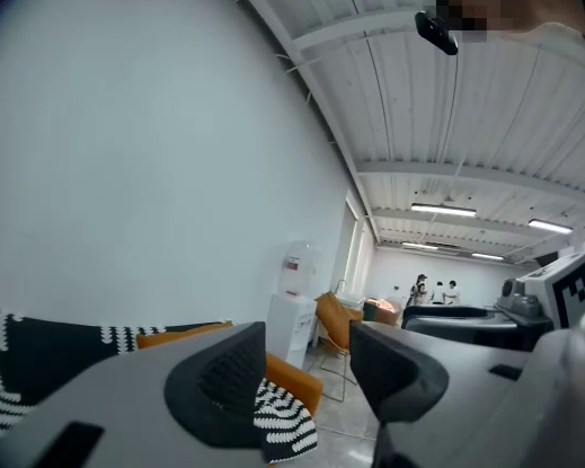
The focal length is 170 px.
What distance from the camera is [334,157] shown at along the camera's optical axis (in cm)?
218.0

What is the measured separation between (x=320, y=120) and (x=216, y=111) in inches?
54.53

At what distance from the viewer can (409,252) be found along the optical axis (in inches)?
157.26

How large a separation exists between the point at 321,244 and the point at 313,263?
2.333 ft

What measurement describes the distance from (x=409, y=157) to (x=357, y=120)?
0.951m

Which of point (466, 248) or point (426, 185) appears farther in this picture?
point (466, 248)

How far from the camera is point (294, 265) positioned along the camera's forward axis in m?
1.373

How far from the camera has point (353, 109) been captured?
162.7 centimetres

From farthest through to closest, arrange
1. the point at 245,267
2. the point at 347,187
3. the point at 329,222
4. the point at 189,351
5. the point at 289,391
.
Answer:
the point at 347,187 > the point at 329,222 > the point at 245,267 > the point at 289,391 > the point at 189,351

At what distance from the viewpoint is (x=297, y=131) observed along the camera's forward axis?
1.447 metres

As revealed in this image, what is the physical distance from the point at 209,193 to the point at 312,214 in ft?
3.853

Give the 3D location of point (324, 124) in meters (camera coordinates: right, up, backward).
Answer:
(0.365, 1.346, -1.862)

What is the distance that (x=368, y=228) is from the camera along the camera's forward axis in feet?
12.739

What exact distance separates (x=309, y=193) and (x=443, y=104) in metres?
1.708

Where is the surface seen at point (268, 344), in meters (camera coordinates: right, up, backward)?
(-0.211, -0.921, -1.266)

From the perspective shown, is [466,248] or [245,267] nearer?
[245,267]

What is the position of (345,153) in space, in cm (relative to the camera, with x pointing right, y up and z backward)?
(70.2, 109.4, -211.9)

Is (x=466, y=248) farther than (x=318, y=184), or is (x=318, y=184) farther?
(x=466, y=248)

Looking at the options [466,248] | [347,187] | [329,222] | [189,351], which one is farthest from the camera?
[466,248]

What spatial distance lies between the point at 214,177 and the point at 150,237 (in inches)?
17.80

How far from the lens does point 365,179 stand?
9.283ft

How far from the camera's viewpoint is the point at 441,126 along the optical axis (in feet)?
4.328

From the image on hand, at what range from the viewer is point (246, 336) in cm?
7.5
